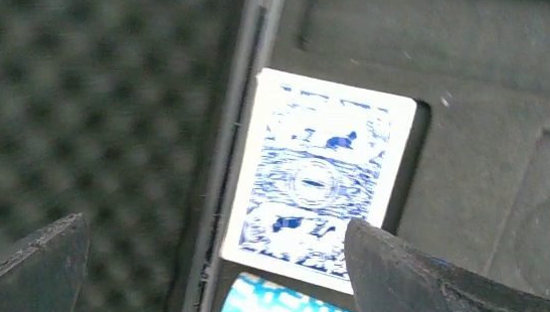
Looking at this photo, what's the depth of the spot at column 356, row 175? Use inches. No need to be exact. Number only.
8
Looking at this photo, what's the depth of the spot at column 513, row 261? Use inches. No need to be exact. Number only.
8
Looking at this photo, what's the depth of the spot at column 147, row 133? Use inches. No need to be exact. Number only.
8
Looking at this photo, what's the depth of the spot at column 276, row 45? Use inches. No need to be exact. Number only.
8
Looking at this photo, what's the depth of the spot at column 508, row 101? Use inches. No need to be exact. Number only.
7
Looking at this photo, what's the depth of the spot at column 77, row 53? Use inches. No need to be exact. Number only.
8
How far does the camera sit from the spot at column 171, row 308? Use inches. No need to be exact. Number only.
9
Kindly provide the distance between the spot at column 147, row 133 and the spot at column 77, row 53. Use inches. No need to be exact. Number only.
2
